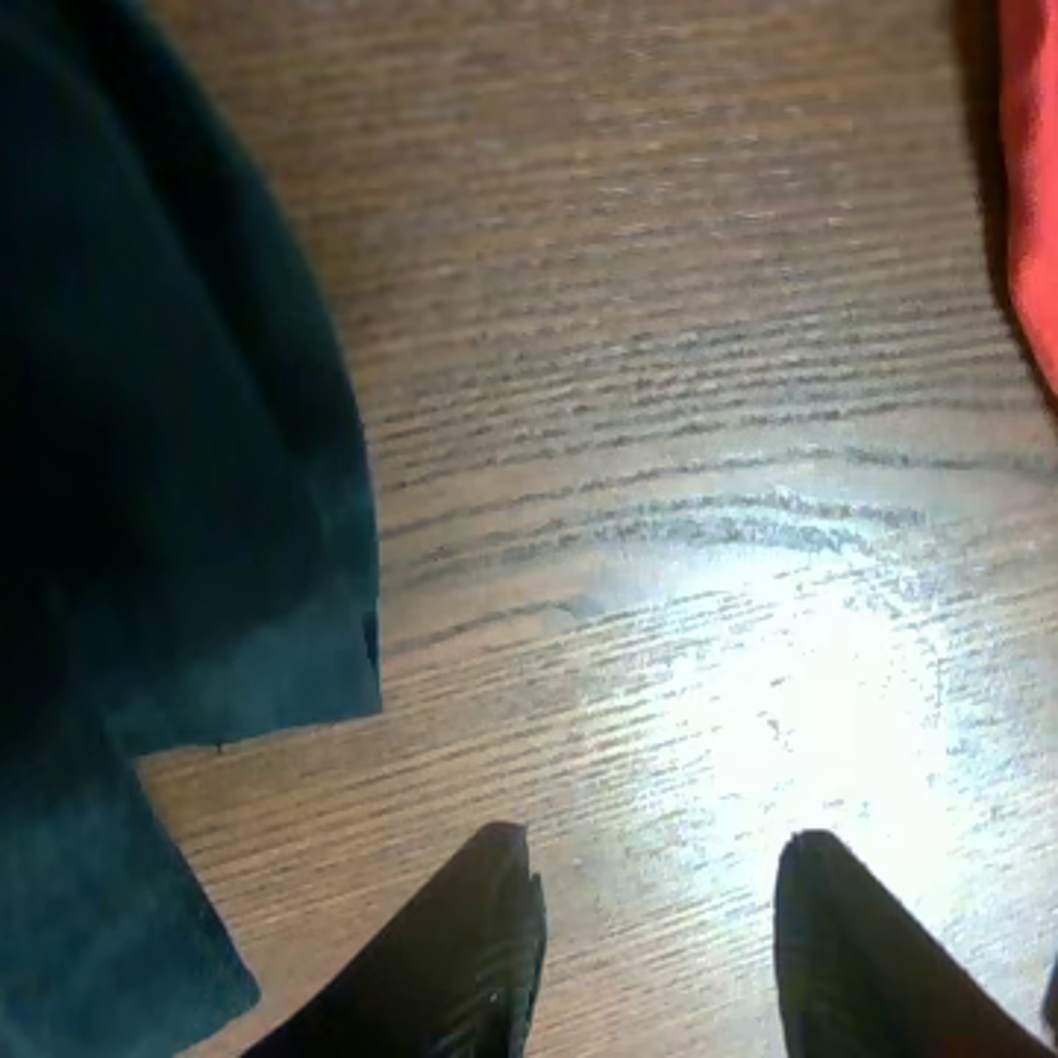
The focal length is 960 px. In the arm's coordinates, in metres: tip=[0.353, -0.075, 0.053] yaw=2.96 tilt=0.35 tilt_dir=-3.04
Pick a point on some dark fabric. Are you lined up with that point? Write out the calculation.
Dark fabric: at (54, 527)
Where the gripper would land: (525, 627)
Gap right in the image ≈ -0.059 m
Gap up in the image ≈ 0.026 m
Image right, in the arm's axes = (cos(yaw), sin(yaw)) = (cos(2.96), sin(2.96)) = (-0.984, 0.181)
Image up, in the arm's axes = (-sin(yaw), cos(yaw)) = (-0.181, -0.984)
Move = gap right × image right + gap up × image up = -0.059 × (-0.984, 0.181) + 0.026 × (-0.181, -0.984) = (0.053, -0.036) m
Goal = tip + move = (0.353, -0.075) + (0.053, -0.036) = (0.406, -0.111) m
Distance to move = √(0.053² + (-0.036)²) = 0.064 m
Lined up (within 0.02 m)? 0.064 ≥ 0.02, so no
